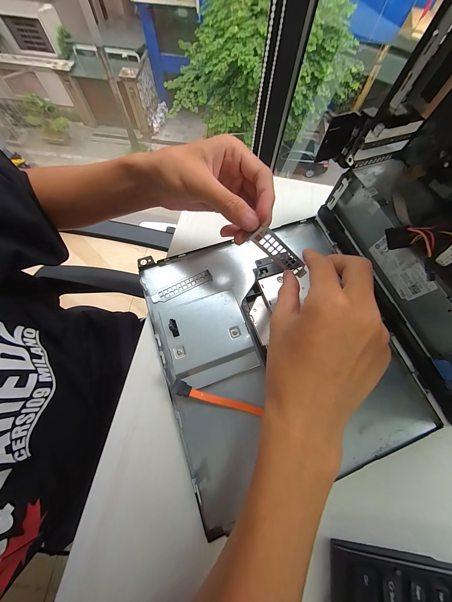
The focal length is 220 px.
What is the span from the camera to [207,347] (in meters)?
0.24

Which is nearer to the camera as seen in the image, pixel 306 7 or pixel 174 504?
pixel 174 504

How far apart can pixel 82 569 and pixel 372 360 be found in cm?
29.6

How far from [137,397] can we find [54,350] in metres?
0.19

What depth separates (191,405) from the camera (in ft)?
0.77

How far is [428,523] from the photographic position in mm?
203

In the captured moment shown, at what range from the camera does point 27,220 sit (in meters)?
0.26

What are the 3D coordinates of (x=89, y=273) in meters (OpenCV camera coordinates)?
(-0.298, -0.059, 0.475)

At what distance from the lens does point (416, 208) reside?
240 mm

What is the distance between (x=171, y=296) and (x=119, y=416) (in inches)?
5.69

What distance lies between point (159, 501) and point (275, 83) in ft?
2.39

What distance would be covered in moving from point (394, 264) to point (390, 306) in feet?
0.17

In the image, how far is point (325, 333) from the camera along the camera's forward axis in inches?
5.30

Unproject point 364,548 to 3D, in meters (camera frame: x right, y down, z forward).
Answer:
(0.122, 0.217, 0.187)

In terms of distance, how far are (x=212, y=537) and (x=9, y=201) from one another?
0.40 m

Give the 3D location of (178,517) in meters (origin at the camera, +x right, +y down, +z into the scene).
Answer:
(-0.045, 0.204, 0.202)

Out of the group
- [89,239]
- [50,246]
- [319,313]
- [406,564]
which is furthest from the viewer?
[89,239]

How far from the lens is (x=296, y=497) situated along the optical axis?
5.17 inches

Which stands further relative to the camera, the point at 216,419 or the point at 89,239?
the point at 89,239

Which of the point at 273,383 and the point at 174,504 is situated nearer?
the point at 273,383

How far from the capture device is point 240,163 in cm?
20.2

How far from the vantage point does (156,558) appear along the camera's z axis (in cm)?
18.8

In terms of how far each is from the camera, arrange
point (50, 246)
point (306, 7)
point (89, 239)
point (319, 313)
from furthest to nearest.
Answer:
point (89, 239)
point (306, 7)
point (50, 246)
point (319, 313)
